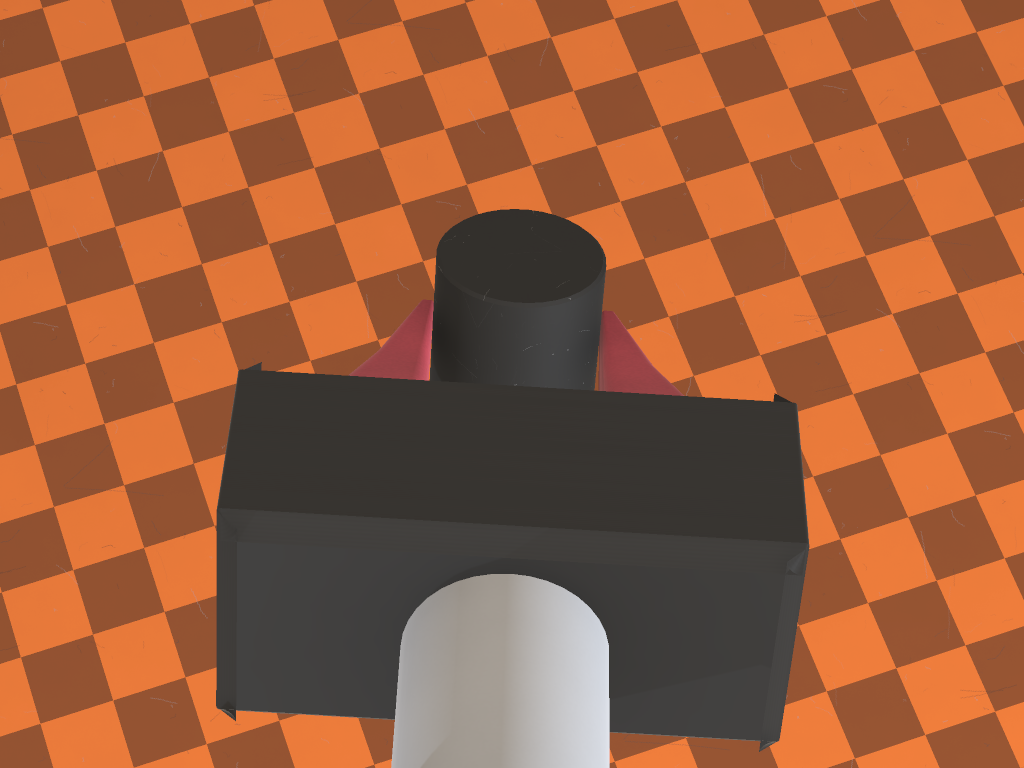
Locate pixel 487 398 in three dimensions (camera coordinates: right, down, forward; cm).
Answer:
(-0.5, 0.3, 68.5)

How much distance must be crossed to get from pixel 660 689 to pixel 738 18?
51.81 inches

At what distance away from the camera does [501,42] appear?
6.363ft

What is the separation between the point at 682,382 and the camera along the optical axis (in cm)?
182.8

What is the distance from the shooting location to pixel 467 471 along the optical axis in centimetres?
66.3

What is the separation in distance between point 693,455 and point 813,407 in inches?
45.51

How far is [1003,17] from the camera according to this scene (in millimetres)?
1947

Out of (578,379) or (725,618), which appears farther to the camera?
(578,379)

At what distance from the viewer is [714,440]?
67.7 centimetres

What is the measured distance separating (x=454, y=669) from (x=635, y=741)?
1109 mm

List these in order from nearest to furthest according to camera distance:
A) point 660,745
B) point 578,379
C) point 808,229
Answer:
point 578,379
point 660,745
point 808,229

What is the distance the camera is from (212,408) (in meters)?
1.821

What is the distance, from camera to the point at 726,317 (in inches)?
72.76

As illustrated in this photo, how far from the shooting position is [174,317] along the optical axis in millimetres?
1849

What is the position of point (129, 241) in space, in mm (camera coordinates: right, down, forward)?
(-235, -87, 1874)

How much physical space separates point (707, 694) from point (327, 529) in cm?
9.3

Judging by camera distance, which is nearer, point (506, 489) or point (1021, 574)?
point (506, 489)

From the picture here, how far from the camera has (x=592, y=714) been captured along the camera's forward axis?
628 millimetres

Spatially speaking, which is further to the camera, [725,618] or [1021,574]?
[1021,574]

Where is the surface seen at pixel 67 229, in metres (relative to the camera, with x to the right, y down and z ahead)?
(-0.274, -0.095, 1.878)

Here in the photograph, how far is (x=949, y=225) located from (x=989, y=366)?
99 millimetres

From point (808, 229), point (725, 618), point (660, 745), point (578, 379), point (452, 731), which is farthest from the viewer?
point (808, 229)

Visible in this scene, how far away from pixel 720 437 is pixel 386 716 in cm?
9.7
